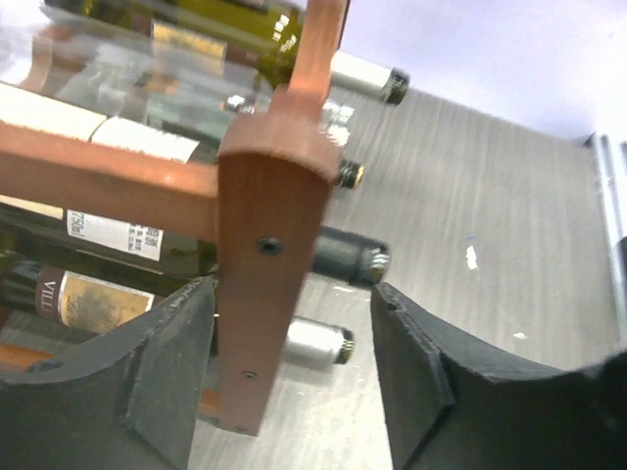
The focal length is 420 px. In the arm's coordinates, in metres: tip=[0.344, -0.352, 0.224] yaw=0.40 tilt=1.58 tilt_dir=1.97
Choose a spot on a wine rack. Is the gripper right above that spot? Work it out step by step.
Wine rack: at (241, 208)
Going straight down, the gripper lands at: (290, 288)
Gap right in the picture ~ -0.017 m
Gap up in the picture ~ -0.002 m
Picture right, in the arm's axes = (cos(yaw), sin(yaw)) = (cos(0.40), sin(0.40)) = (0.921, 0.389)
Picture up, in the arm's axes = (-sin(yaw), cos(yaw)) = (-0.389, 0.921)
Move = gap right * picture right + gap up * picture up = -0.017 * (0.921, 0.389) + (-0.002) * (-0.389, 0.921) = (-0.015, -0.008) m
New position = tip + move = (0.344, -0.352) + (-0.015, -0.008) = (0.329, -0.360) m
Distance to move = sqrt((-0.015)**2 + (-0.008)**2) = 0.017 m
Lined up (within 0.02 m)? 0.017 < 0.02, so yes
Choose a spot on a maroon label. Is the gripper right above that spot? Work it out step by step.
Maroon label: at (51, 274)
Going straight down, the gripper lands at: (290, 288)
Gap right in the picture ~ -0.145 m
Gap up in the picture ~ 0.075 m
Picture right, in the arm's axes = (cos(yaw), sin(yaw)) = (cos(0.40), sin(0.40)) = (0.921, 0.389)
Picture up, in the arm's axes = (-sin(yaw), cos(yaw)) = (-0.389, 0.921)
Move = gap right * picture right + gap up * picture up = -0.145 * (0.921, 0.389) + 0.075 * (-0.389, 0.921) = (-0.163, 0.013) m
New position = tip + move = (0.344, -0.352) + (-0.163, 0.013) = (0.181, -0.339) m
Distance to move = sqrt((-0.163)**2 + 0.013**2) = 0.164 m
Lined up (within 0.02 m)? 0.164 >= 0.02, so no
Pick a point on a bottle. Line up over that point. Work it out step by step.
Bottle: at (244, 33)
Going straight down, the gripper lands at: (290, 288)
Gap right in the picture ~ -0.036 m
Gap up in the picture ~ 0.243 m
Picture right, in the arm's axes = (cos(yaw), sin(yaw)) = (cos(0.40), sin(0.40)) = (0.921, 0.389)
Picture up, in the arm's axes = (-sin(yaw), cos(yaw)) = (-0.389, 0.921)
Move = gap right * picture right + gap up * picture up = -0.036 * (0.921, 0.389) + 0.243 * (-0.389, 0.921) = (-0.128, 0.210) m
New position = tip + move = (0.344, -0.352) + (-0.128, 0.210) = (0.216, -0.142) m
Distance to move = sqrt((-0.128)**2 + 0.210**2) = 0.246 m
Lined up already (within 0.02 m)? 0.246 >= 0.02, so no
